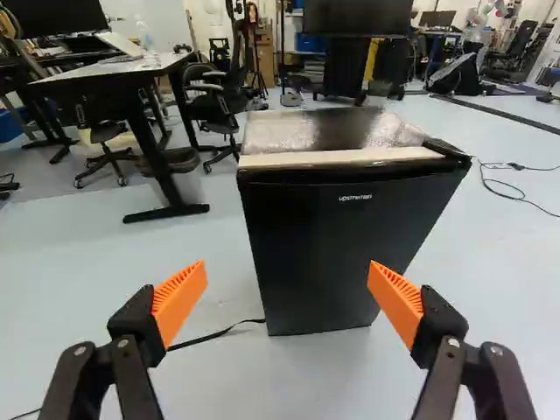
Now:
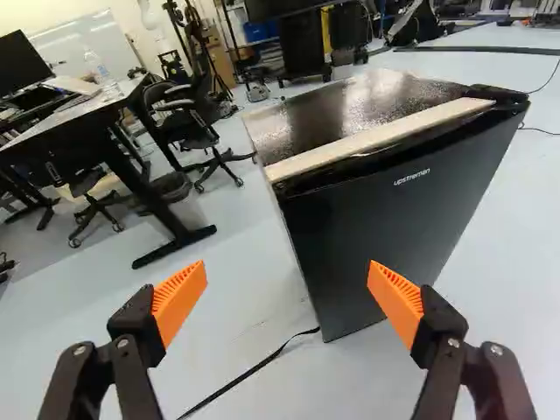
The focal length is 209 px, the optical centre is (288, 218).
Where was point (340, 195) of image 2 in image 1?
[292, 194]
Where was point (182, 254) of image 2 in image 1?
[170, 222]
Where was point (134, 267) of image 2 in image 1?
[124, 221]
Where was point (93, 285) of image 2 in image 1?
[82, 226]
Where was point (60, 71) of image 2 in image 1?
[115, 27]
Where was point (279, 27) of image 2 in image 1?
[328, 45]
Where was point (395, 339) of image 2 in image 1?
[333, 351]
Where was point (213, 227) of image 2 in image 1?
[207, 206]
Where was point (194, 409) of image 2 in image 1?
hidden
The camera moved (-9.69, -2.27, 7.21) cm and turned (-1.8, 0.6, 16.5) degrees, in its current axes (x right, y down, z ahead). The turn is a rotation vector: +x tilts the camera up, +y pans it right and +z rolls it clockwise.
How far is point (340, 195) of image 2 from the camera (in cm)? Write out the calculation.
Same point in image 1: (292, 194)
Lens distortion: small
Corrected for the turn = (292, 194) rotated by (1.8, -0.6, -16.5) degrees = (282, 188)
Disparity in x = 282 − 340 = -58 px
Pixels from centre = 282 − 288 = -6 px
Depth = (focal length × move right − pixels from centre × move ahead) ÷ disparity = (209 × (-9.69) − (-6) × 7.21) ÷ (-58) = (-2025.21 − (-43.26)) ÷ (-58) = -1981.95 ÷ (-58) = 34.2 cm
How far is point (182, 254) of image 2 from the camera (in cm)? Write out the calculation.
Same point in image 1: (170, 222)
Lens distortion: small
Corrected for the turn = (170, 222) rotated by (1.8, -0.6, -16.5) degrees = (173, 249)
Disparity in x = 173 − 182 = -9 px, too small to triangulate
Depth ≈ 137.3 cm
